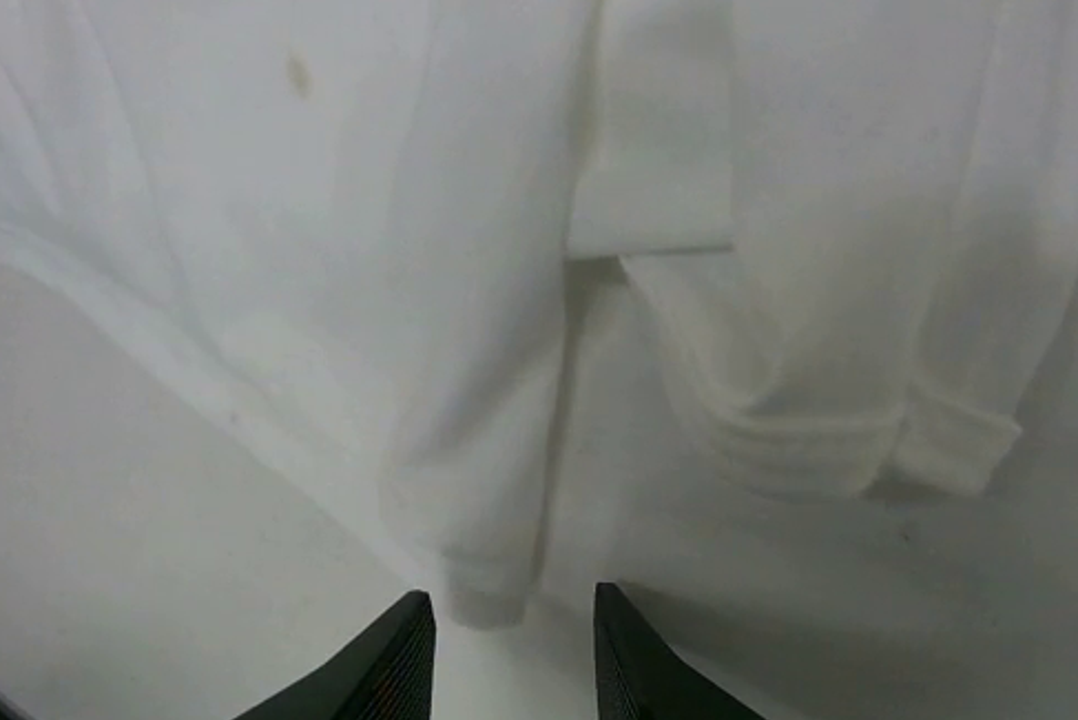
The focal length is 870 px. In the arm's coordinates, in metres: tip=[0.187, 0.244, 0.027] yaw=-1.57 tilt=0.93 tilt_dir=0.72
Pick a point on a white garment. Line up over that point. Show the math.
White garment: at (288, 169)
Where the gripper would land: (558, 587)
Offset right in the image ≈ -0.048 m
Offset up in the image ≈ 0.075 m
Image right, in the arm's axes = (cos(yaw), sin(yaw)) = (cos(-1.57), sin(-1.57)) = (0.001, -1.000)
Image up, in the arm's axes = (-sin(yaw), cos(yaw)) = (1.000, 0.001)
Move = offset right × image right + offset up × image up = -0.048 × (0.001, -1.000) + 0.075 × (1.000, 0.001) = (0.075, 0.048) m
New position = tip + move = (0.187, 0.244) + (0.075, 0.048) = (0.262, 0.292) m
Distance to move = √(0.075² + 0.048²) = 0.089 m
Lined up to begin with (within 0.02 m)? 0.089 ≥ 0.02, so no
